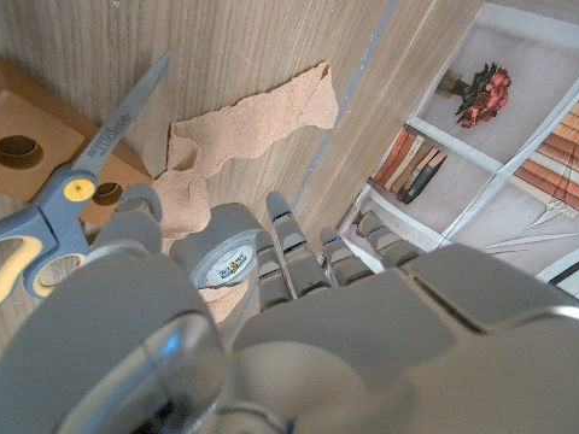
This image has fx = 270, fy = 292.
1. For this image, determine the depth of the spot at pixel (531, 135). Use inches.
around 18.1 in
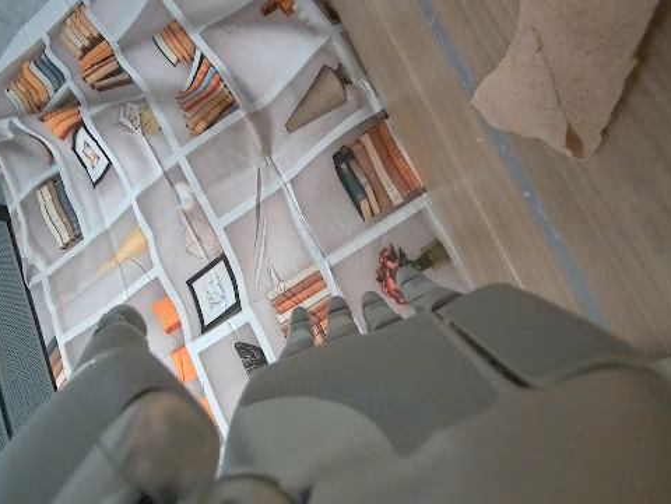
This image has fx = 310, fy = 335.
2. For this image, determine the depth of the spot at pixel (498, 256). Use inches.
around 14.4 in
